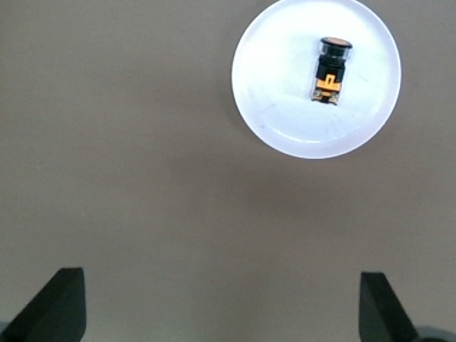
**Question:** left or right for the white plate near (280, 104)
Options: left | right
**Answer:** right

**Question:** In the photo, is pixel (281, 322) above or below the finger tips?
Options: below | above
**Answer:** below

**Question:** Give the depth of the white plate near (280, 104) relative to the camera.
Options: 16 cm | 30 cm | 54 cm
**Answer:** 54 cm

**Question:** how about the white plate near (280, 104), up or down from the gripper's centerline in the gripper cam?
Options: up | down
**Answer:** up

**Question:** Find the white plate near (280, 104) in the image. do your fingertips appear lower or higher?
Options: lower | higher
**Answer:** lower

